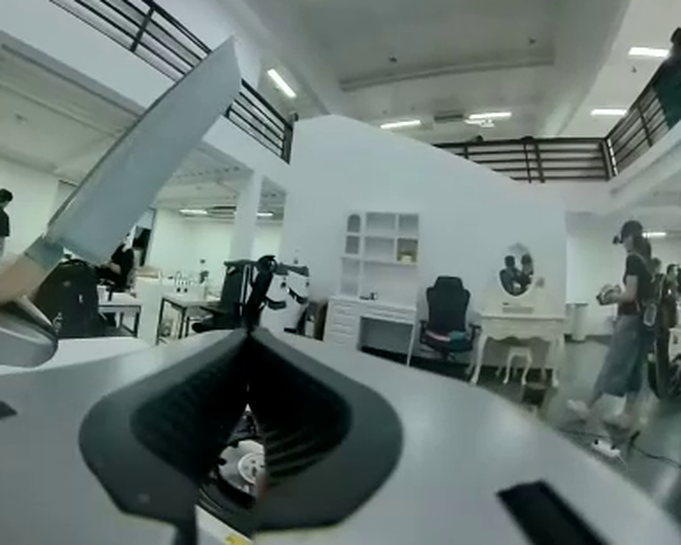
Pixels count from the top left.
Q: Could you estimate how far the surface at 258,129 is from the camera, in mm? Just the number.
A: 3704
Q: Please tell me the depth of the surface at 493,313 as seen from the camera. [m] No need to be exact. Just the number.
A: 3.18
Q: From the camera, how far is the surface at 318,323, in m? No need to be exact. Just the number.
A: 3.54
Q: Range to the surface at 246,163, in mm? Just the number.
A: 3334
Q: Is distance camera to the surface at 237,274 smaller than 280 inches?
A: yes
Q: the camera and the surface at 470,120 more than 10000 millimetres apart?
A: no
